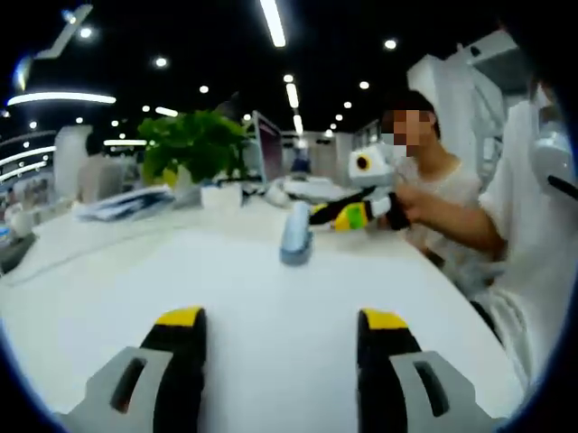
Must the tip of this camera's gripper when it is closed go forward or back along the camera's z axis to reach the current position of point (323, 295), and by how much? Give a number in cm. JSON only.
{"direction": "forward", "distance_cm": 2.2}

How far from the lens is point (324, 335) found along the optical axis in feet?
0.348

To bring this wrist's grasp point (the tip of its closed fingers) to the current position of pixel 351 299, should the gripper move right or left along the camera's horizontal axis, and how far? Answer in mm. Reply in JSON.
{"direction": "right", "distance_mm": 53}

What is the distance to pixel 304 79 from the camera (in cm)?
328.5

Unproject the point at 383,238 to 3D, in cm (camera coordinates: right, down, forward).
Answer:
(14.5, 2.2, 26.9)

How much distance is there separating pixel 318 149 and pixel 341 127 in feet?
3.612

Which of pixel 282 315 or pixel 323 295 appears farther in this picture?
pixel 323 295

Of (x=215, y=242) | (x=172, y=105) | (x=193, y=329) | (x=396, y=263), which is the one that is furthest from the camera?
(x=172, y=105)

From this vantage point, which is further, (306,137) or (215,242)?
(306,137)

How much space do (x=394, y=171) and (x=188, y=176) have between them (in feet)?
1.498

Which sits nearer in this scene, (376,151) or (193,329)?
(193,329)

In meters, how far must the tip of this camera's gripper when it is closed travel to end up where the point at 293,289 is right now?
0.032

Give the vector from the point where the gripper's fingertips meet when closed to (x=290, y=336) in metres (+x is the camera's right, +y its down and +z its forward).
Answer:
(0.004, 0.020, -0.019)

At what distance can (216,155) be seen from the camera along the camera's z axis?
42.0 centimetres

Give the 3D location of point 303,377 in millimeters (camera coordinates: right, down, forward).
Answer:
(8, 79, 76)

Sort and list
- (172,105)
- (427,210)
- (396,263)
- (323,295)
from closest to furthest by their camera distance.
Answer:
1. (323,295)
2. (396,263)
3. (427,210)
4. (172,105)

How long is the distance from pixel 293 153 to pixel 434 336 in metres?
6.585

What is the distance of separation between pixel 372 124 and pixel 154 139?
18.898ft

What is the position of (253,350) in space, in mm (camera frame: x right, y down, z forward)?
(-20, 73, 93)

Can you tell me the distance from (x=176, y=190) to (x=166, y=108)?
5457 millimetres

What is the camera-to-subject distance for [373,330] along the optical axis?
8.1 cm

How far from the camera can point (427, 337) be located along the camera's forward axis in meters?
0.088

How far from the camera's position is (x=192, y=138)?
37.4 centimetres

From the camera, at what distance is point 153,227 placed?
11.39 inches

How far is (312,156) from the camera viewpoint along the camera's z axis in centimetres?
612.8

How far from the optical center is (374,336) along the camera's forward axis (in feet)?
0.248

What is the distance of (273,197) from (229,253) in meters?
0.261
